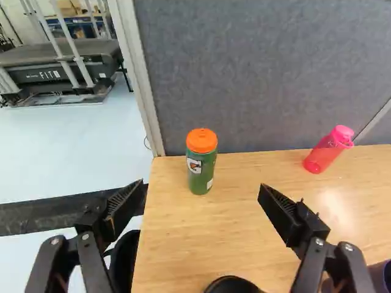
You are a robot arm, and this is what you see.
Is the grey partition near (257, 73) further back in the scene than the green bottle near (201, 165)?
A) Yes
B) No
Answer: A)
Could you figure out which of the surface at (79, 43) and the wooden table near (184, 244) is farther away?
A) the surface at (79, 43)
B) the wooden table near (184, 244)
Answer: A)
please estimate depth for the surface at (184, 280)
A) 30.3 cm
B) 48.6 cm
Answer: A)
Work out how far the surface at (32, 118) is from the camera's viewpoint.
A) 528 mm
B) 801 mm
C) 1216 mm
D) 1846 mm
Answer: D)
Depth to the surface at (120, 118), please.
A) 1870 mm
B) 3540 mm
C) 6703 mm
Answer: A)
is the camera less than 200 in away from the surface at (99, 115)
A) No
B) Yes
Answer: B)
